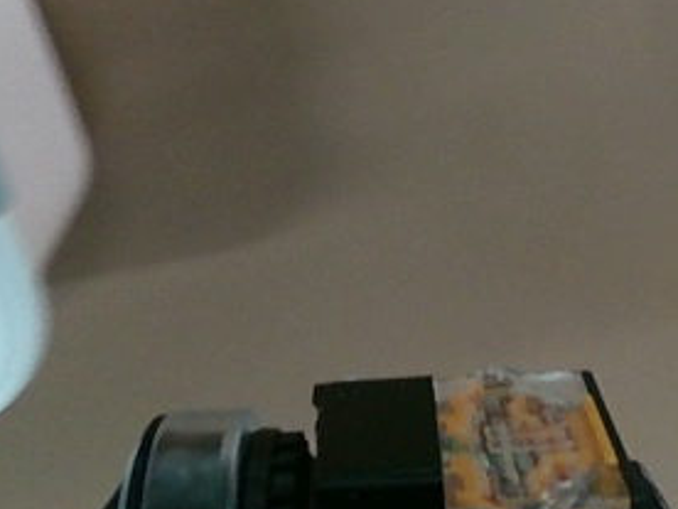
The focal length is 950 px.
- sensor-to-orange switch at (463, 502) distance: 0.121m
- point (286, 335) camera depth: 0.537m
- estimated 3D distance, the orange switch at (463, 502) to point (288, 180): 0.377m
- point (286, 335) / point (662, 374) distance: 0.210m
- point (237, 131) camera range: 0.478m
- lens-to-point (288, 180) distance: 0.489m
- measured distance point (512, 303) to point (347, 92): 0.146m
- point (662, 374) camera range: 0.524m
